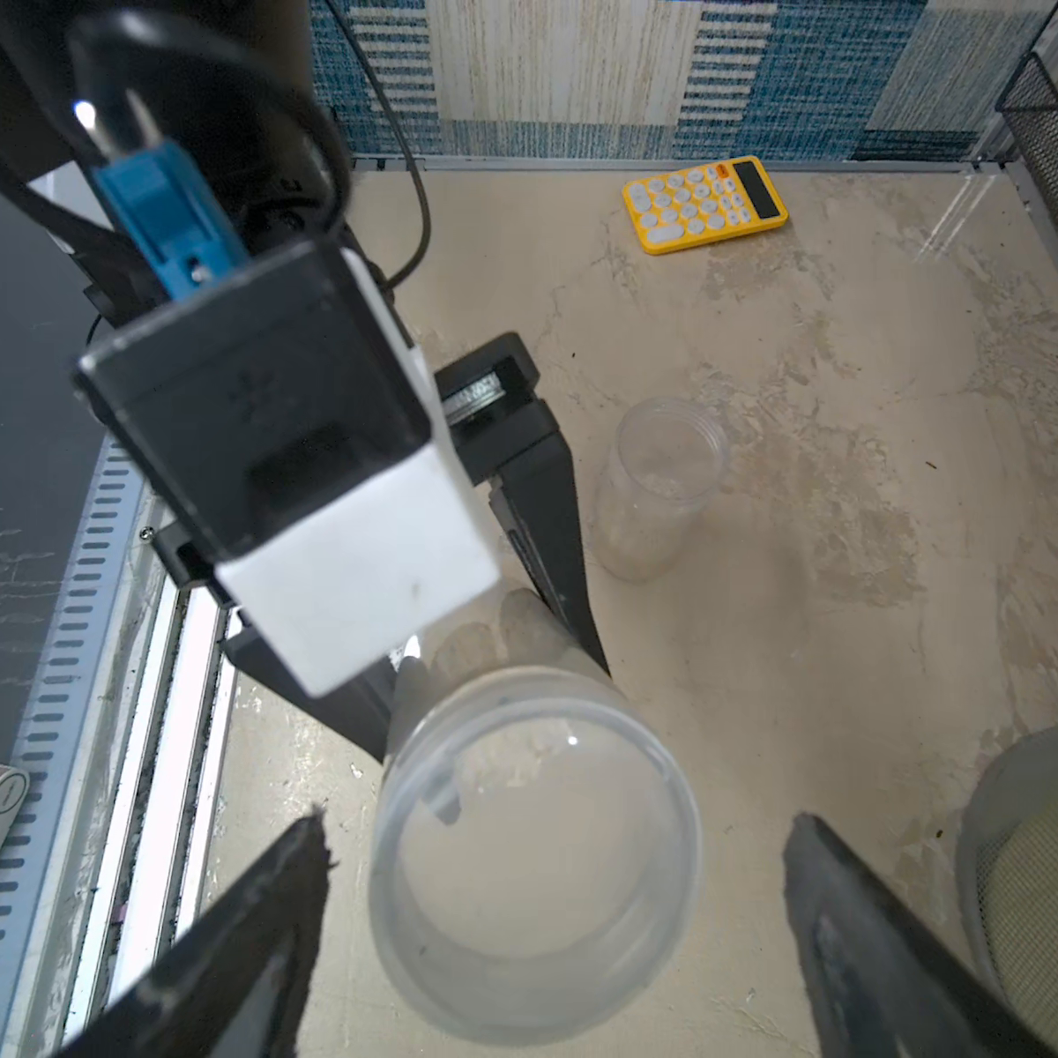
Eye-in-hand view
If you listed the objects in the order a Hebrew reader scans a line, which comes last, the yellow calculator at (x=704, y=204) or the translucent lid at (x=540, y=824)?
The translucent lid.

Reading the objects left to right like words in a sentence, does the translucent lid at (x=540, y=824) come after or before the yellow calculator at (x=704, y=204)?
Before.

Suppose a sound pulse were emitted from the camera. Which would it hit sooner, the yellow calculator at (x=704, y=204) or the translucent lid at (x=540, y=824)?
The translucent lid.

